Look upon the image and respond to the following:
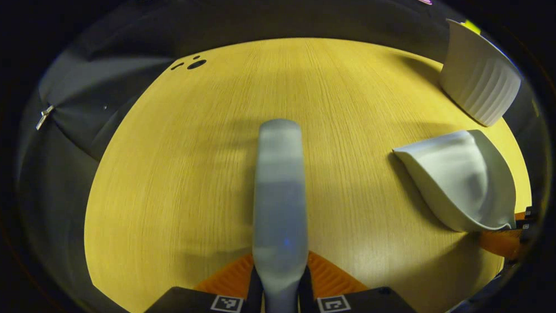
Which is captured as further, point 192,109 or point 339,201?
point 192,109

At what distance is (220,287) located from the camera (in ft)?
0.247

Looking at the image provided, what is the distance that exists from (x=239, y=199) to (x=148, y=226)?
0.134 m

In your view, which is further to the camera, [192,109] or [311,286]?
[192,109]

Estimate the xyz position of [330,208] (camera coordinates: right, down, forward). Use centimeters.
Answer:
(5.2, 5.6, 16.2)

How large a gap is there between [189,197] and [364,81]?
342 millimetres

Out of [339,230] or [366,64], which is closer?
[339,230]

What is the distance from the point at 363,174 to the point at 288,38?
0.503 m

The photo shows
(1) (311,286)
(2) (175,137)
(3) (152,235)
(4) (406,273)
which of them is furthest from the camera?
(2) (175,137)

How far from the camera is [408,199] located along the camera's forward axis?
15.6cm

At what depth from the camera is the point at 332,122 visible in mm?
220

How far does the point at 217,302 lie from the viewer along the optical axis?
5.5 centimetres

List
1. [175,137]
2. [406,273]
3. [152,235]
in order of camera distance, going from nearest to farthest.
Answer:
[406,273]
[152,235]
[175,137]

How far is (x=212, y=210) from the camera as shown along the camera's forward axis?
175 mm

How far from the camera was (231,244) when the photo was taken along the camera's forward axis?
0.154m

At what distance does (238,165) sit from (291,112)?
10.8cm

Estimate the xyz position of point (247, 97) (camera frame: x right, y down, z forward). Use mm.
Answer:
(-48, -106, 266)

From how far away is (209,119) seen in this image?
0.249 m

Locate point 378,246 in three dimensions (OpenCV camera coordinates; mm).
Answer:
(102, 99, 135)

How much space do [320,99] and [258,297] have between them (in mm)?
267

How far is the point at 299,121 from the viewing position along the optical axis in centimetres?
22.5

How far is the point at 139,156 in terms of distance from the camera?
22.9cm

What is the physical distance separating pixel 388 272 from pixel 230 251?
0.548 feet
